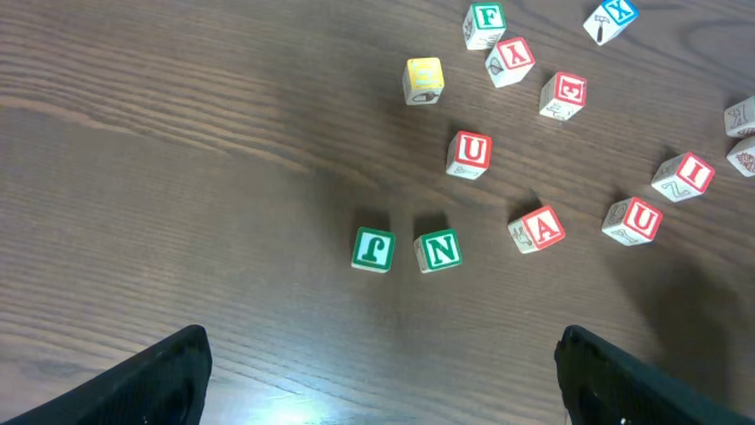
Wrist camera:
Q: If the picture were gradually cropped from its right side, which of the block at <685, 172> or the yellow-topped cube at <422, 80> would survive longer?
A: The yellow-topped cube.
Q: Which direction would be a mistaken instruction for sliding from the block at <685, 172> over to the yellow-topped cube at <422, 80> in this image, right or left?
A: Right.
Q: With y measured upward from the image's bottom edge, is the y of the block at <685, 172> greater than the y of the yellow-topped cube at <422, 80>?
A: No.
